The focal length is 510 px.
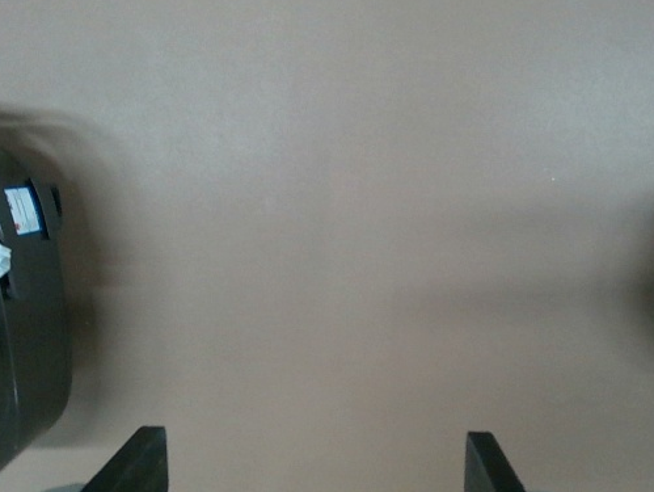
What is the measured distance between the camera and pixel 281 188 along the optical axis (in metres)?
0.59

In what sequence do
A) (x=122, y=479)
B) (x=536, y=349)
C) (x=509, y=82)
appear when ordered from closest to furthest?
(x=122, y=479) < (x=509, y=82) < (x=536, y=349)

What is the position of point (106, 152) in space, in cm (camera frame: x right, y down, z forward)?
(-25.1, -10.6, 59.4)

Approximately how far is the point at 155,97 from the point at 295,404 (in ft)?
1.30

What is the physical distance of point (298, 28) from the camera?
55.8cm

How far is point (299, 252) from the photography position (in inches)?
23.51

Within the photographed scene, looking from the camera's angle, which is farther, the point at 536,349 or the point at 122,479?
the point at 536,349

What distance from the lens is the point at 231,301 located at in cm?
61.3

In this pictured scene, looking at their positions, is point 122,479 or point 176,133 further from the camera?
point 176,133

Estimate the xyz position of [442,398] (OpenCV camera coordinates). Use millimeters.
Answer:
(142, 188, 614)

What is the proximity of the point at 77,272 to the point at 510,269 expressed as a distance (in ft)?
1.69

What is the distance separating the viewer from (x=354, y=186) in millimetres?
581

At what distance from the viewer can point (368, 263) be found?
593 mm

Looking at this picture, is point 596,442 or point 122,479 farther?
point 596,442

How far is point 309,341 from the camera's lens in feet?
2.01

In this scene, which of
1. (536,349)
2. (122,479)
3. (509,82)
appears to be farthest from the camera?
(536,349)

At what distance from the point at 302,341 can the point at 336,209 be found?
0.17m

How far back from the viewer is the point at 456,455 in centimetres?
62.5

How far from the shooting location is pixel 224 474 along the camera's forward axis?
651 mm

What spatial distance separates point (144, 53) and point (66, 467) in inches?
20.87

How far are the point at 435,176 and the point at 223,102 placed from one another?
25.1cm

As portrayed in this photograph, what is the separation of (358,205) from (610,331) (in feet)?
1.10

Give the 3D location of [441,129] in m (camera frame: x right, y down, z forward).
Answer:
(0.127, -0.129, 0.564)
